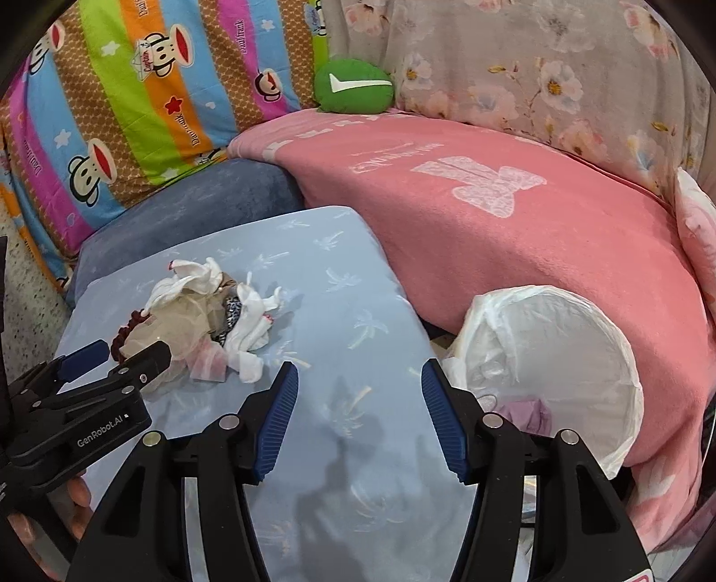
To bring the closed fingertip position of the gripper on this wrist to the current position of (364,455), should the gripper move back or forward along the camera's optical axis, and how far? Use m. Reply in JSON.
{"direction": "forward", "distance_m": 0.072}

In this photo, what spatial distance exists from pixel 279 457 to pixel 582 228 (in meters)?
0.528

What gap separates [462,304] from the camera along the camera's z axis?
1.424 feet

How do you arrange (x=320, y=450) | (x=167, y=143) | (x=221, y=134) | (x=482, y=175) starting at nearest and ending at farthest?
1. (x=320, y=450)
2. (x=482, y=175)
3. (x=167, y=143)
4. (x=221, y=134)

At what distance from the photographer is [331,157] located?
566mm

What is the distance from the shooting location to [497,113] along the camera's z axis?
0.724 meters

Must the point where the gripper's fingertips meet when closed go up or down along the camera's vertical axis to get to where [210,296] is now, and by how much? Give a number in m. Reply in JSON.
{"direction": "up", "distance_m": 0.041}

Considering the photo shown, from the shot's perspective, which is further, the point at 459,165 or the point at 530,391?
the point at 459,165

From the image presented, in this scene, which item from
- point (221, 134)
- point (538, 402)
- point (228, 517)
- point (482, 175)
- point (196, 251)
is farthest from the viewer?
point (221, 134)

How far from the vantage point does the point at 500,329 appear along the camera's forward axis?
31.3 centimetres

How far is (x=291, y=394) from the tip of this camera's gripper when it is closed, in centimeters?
3.6

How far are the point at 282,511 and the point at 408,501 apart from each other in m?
0.100

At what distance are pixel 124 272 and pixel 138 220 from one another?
318mm

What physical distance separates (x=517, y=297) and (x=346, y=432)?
0.240 meters

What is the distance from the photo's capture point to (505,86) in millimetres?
617

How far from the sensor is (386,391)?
241 millimetres

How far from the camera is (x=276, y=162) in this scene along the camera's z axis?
69.9 cm

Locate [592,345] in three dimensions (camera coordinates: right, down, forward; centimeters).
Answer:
(30.6, 5.8, 26.7)

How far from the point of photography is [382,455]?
7.86 inches

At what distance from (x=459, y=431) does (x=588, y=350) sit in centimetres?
34.0

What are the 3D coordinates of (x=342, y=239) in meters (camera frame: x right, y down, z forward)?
(-0.027, -0.092, 0.409)

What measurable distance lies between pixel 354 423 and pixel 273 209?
0.678m

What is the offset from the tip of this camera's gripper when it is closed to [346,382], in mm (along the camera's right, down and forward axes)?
(-14, 39, 121)

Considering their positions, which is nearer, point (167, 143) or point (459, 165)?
point (459, 165)

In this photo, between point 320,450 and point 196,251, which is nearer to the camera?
point 320,450

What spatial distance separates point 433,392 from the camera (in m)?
0.103

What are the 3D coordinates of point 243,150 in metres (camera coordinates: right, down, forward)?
(-0.417, -0.538, 0.824)
